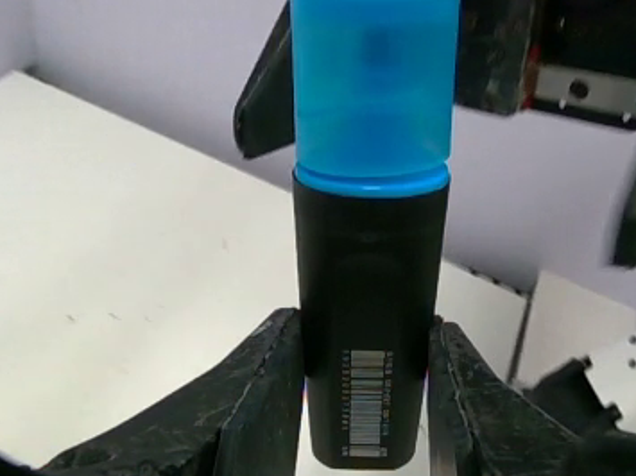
Could you check which is nearer to the camera, the spot at pixel (368, 120) or the spot at pixel (144, 265)? spot at pixel (368, 120)
Could you check which is nearer to the camera, the spot at pixel (491, 104) or the spot at pixel (192, 358)? spot at pixel (491, 104)
Could you check which is nearer to the camera, the spot at pixel (33, 212) or the spot at pixel (337, 426)? spot at pixel (337, 426)
